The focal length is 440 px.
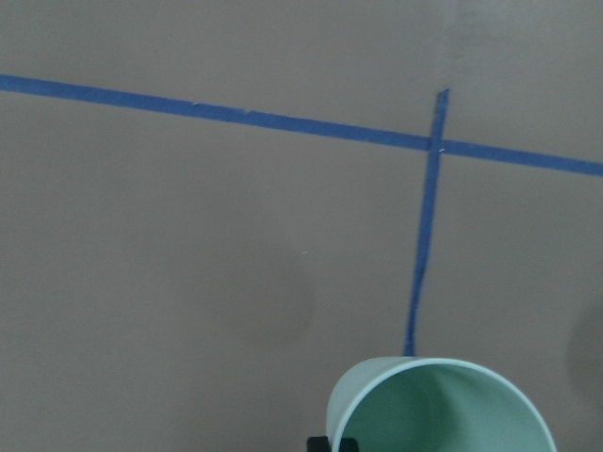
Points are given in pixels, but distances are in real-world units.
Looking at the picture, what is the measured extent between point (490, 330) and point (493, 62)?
0.630 feet

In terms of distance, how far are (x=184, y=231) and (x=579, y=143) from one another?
29.2 centimetres

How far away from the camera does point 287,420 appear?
293mm

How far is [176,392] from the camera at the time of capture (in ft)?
0.928

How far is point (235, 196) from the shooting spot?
0.949ft

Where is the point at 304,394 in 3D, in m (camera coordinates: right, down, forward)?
(0.002, 0.112, 0.294)

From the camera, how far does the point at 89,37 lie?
278 mm

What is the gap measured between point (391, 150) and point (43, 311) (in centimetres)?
25.0

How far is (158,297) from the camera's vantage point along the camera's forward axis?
28.2 cm

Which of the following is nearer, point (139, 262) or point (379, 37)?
point (139, 262)

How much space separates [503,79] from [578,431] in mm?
265

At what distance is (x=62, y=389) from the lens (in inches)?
10.79

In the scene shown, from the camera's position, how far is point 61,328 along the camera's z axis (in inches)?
10.81

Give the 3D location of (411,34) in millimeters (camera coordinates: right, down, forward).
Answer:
(77, -136, 306)

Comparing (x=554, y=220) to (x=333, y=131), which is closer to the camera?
(x=333, y=131)

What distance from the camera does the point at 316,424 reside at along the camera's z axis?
0.968 feet

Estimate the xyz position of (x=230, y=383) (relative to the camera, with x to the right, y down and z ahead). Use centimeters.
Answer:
(-4.7, 10.3, 28.8)

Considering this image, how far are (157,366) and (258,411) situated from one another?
0.237 ft

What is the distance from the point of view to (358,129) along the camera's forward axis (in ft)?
0.986

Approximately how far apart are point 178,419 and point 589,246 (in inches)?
12.43

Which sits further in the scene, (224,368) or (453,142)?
(453,142)
